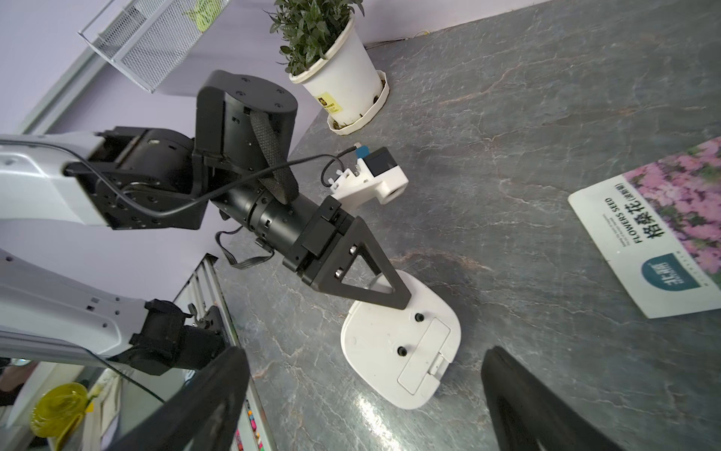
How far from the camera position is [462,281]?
0.27 m

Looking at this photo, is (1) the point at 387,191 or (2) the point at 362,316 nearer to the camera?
(2) the point at 362,316

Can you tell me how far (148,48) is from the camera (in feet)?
1.41

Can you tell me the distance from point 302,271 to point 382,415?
0.17 meters

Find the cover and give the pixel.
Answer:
[423, 357]

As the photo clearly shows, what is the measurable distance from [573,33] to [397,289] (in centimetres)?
39.9

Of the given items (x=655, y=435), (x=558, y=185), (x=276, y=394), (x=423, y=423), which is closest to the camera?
(x=655, y=435)

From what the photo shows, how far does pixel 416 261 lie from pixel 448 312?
93mm

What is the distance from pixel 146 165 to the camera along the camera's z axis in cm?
19.4

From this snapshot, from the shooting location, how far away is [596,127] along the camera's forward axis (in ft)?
0.87

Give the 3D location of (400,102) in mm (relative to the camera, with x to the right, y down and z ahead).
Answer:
(76, -213, 498)

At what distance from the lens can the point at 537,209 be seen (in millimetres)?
259

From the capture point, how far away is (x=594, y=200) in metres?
0.23

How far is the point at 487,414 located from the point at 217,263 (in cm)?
64.6

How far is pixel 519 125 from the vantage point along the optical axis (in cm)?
31.9

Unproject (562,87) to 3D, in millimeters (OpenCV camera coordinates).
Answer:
(244, -150, 308)

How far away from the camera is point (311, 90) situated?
0.51 meters

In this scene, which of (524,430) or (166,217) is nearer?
(524,430)
